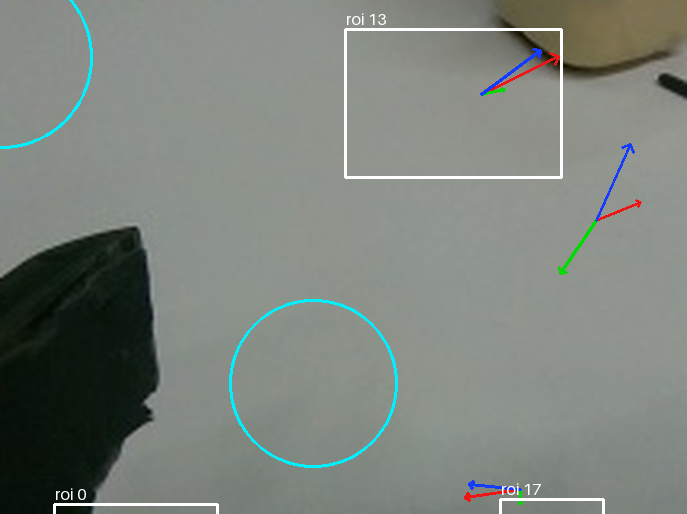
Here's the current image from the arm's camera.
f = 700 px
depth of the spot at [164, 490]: 17.9 cm
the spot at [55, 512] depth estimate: 7.2 cm
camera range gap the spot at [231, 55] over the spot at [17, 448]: 26.2 cm
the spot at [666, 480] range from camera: 17.2 cm
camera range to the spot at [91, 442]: 7.7 cm
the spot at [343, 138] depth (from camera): 28.0 cm
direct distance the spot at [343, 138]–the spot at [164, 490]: 15.2 cm
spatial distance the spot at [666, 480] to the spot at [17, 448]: 15.9 cm
